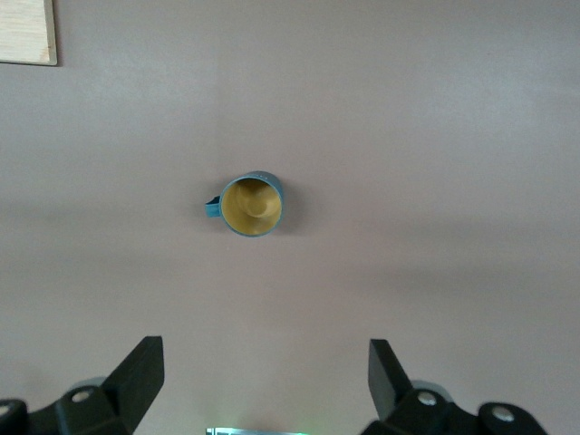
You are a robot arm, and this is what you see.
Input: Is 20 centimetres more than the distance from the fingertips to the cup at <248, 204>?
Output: No.
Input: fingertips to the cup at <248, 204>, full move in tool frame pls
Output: 5.4 centimetres left, 3.7 centimetres up, 39.4 centimetres forward.
